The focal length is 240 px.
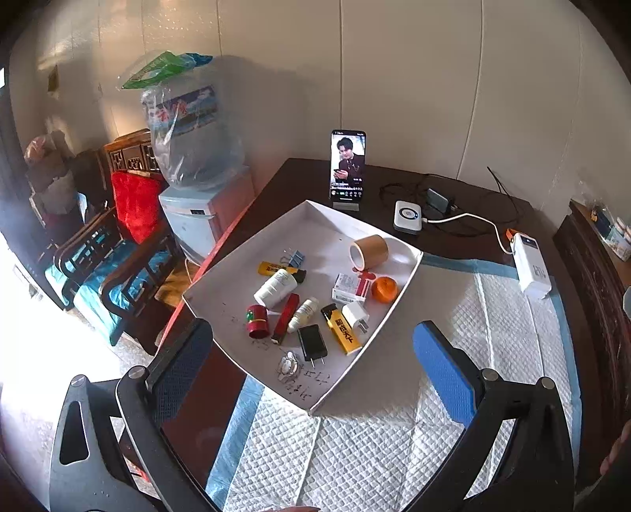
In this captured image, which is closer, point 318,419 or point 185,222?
point 318,419

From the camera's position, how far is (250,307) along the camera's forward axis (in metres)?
0.33

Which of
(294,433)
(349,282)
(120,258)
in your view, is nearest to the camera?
(294,433)

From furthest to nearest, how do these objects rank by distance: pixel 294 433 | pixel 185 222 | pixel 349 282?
pixel 185 222
pixel 349 282
pixel 294 433

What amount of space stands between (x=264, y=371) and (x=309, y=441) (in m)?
0.11

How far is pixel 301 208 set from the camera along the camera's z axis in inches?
18.84

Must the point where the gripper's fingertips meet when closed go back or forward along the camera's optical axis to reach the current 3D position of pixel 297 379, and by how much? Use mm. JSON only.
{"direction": "forward", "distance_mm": 148}

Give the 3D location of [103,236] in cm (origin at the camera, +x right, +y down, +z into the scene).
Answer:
(-120.8, -11.9, 101.5)

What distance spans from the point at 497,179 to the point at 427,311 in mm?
606

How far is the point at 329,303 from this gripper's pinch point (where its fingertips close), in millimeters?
232

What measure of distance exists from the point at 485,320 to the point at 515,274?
16.1cm

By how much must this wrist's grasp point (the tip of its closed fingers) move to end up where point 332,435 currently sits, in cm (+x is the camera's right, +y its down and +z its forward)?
(2.3, 17.3, 9.8)

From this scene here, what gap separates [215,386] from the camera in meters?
0.27

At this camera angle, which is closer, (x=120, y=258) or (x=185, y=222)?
(x=185, y=222)

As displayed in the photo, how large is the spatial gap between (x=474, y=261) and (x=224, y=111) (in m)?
0.78

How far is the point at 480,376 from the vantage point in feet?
0.21

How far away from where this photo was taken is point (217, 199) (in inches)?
27.10

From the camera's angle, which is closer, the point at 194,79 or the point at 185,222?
the point at 194,79

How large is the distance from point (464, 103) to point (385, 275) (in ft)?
1.87

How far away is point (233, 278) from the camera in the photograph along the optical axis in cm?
39.4

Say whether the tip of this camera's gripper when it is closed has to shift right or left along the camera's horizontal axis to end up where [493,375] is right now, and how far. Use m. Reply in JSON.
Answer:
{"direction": "right", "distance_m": 0.065}

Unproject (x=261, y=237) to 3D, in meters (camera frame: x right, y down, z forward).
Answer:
(-0.091, -0.035, 0.423)

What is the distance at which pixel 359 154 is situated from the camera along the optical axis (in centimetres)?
48.4

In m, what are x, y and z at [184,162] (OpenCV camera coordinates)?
(-0.373, -0.278, 0.599)

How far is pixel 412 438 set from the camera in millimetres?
213

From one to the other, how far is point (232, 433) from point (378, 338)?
0.23 m

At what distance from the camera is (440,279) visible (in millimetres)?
382
